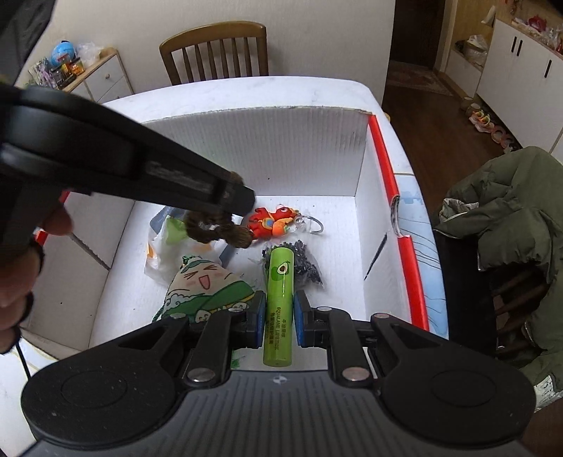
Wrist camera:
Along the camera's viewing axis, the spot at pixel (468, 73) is 160.3 centimetres out.
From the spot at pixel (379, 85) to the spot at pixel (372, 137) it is 117.6 centimetres.
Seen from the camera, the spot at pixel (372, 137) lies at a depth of 18.7 centimetres.
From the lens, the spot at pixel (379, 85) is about 107.1 centimetres away.
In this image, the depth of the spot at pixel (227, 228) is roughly 17.0 centimetres.
